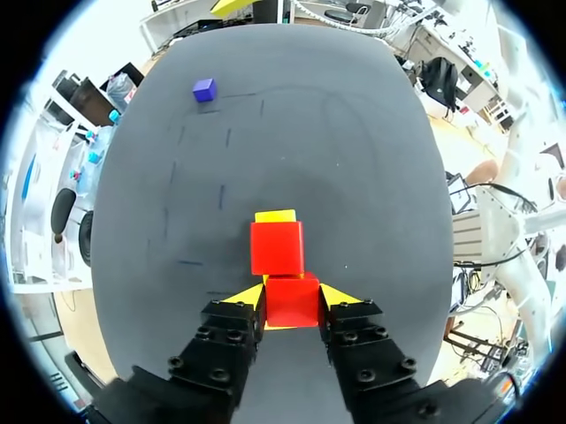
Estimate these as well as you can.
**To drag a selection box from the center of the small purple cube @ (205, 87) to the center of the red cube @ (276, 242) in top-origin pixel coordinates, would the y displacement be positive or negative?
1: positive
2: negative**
1

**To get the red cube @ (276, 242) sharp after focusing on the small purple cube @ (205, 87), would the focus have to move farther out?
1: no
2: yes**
1

